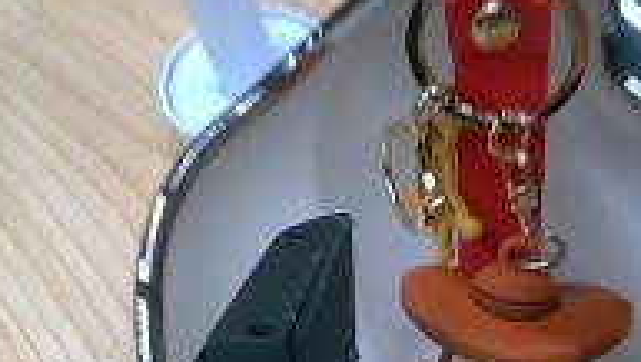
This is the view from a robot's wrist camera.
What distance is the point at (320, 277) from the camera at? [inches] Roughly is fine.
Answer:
4 in
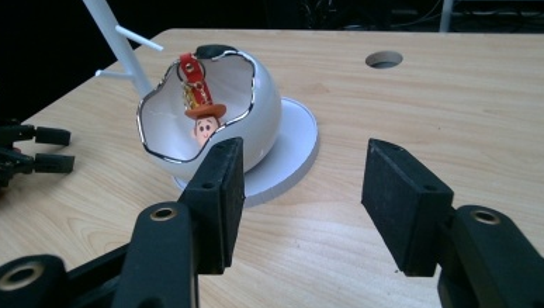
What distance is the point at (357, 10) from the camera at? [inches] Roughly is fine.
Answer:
70 in
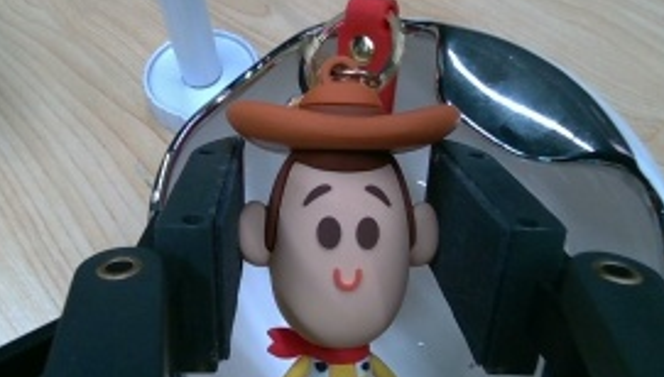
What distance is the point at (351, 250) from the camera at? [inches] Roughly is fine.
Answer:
3 in
